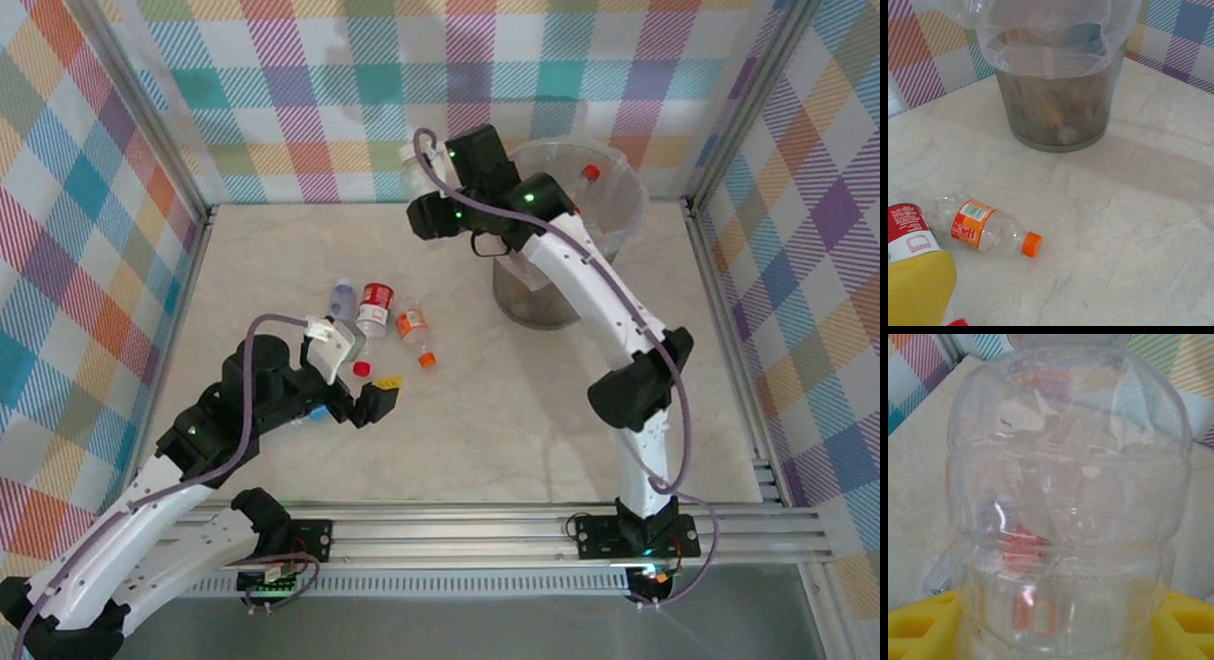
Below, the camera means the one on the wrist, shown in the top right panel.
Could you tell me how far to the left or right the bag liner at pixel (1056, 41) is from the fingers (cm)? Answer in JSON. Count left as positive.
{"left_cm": 3.7}
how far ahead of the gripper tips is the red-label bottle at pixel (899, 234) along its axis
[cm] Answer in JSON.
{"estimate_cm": 17.9}
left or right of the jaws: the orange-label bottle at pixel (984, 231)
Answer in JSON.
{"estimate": "left"}
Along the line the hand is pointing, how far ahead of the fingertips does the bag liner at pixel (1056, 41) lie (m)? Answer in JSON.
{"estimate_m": 0.296}
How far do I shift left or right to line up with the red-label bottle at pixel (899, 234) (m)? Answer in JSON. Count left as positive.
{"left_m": 0.222}
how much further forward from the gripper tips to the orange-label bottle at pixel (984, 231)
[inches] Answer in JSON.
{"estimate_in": 7.8}
